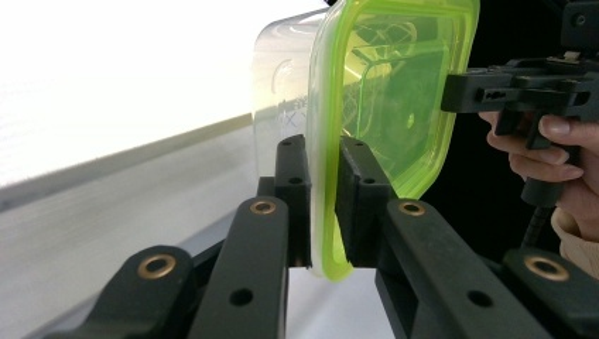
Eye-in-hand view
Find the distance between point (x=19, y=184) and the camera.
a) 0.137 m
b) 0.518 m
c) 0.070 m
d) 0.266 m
d) 0.266 m
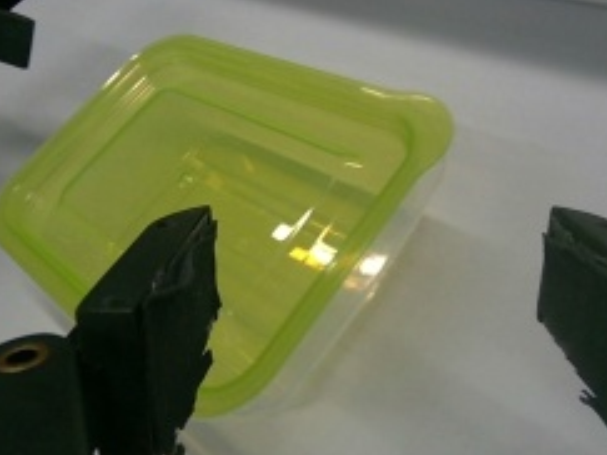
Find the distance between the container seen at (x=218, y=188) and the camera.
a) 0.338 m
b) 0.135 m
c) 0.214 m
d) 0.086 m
c) 0.214 m
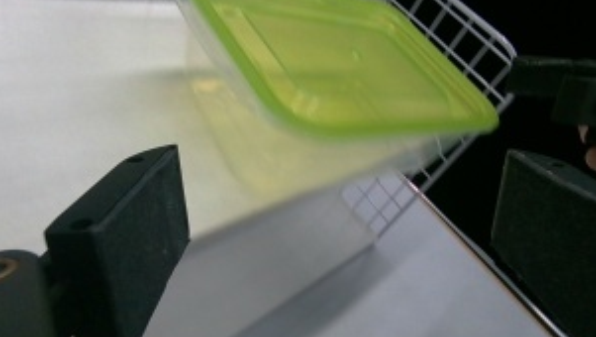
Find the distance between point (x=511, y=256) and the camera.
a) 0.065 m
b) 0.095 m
b) 0.095 m
